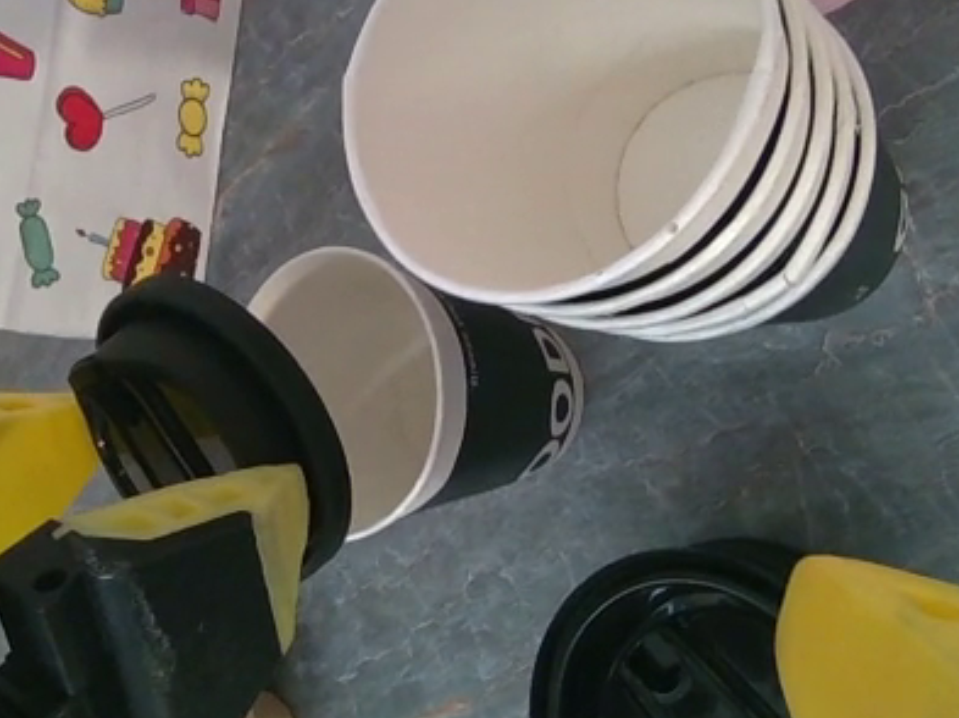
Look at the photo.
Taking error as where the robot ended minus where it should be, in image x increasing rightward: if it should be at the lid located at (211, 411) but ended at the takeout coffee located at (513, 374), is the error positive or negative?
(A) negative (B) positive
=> (B) positive
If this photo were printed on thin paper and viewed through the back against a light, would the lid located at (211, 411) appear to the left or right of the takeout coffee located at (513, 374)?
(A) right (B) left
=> (A) right
